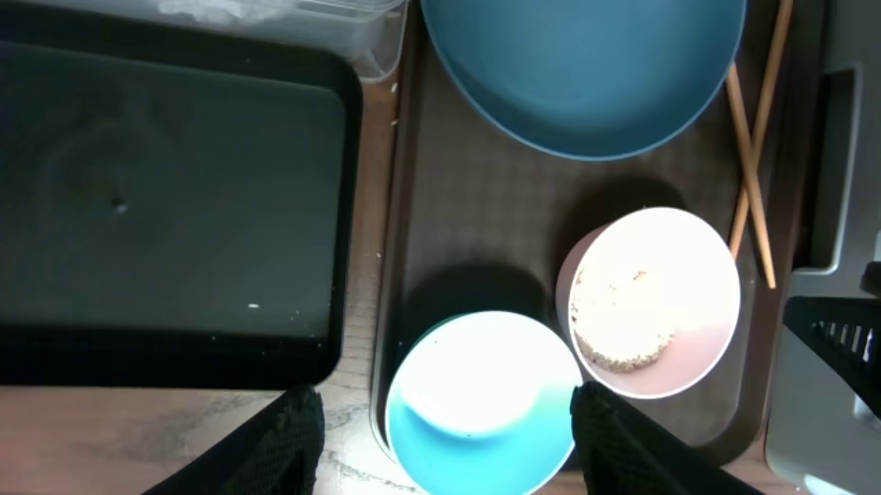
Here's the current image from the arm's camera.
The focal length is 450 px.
In order to align with the light blue bowl near (592, 74), should the arm translate left or right?
(A) right
(B) left
(A) right
In order to align with the black tray near (179, 131), should the arm translate left or right?
(A) left
(B) right
(A) left
In order to align with the white bowl near (662, 239), should the arm translate left or right?
(A) left
(B) right
(B) right
Along the gripper frame's vertical axis, how far is the black tray near (179, 131) from where the gripper points?
up 19 mm
